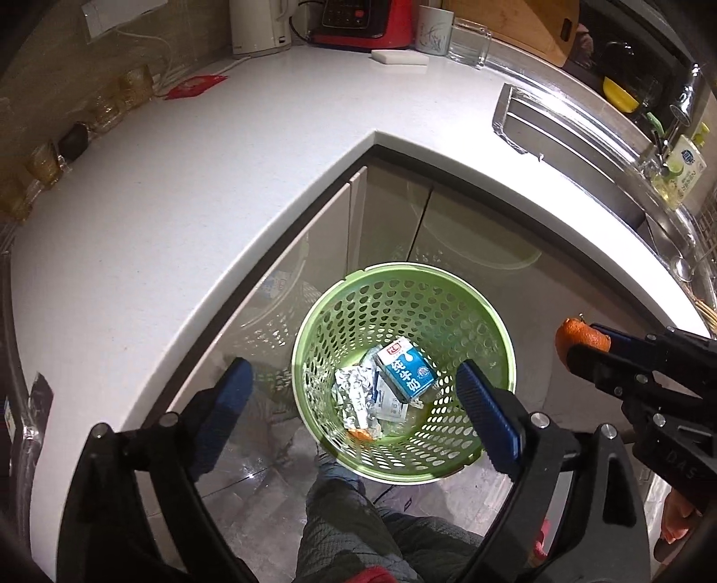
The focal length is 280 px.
Question: Taking depth into account, what's the distance between the surface at column 461, row 167 and the surface at column 481, row 500?
Answer: 1.106 m

Question: In this image, is the surface at column 356, row 233 over 0.2 m away from the camera? Write 1 for yes and 0 for no.
Answer: 1

Question: So how far away from us is the surface at column 389, row 477 in this picture?
Answer: 0.234 m

Question: Please determine how far apart the surface at column 378, row 312 and the surface at column 434, row 399 are.
Answer: 0.207 m

